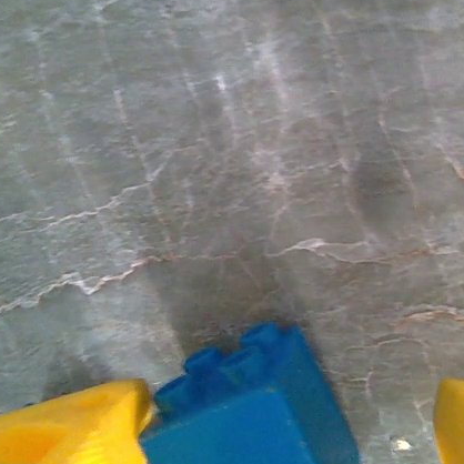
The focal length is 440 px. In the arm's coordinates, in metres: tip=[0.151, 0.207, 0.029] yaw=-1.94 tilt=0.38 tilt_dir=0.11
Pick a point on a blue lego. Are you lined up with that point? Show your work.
Blue lego: pixel (250, 442)
Going straight down, the gripper lands at: (293, 400)
Gap right in the picture: about -0.005 m
Gap up in the picture: about -0.002 m
Picture right, in the arm's axes = (cos(yaw), sin(yaw)) = (cos(-1.94), sin(-1.94)) = (-0.361, -0.933)
Picture up, in the arm's axes = (-sin(yaw), cos(yaw)) = (0.933, -0.361)
Move = gap right * picture right + gap up * picture up = -0.005 * (-0.361, -0.933) + (-0.002) * (0.933, -0.361) = (0.000, 0.005) m
Goal = tip + move = (0.151, 0.207) + (0.000, 0.005) = (0.151, 0.212) m
Length of the move = sqrt(0.000^2 + 0.005^2) = 0.005 m
Lined up (within 0.02 m)? 0.005 < 0.02, so yes
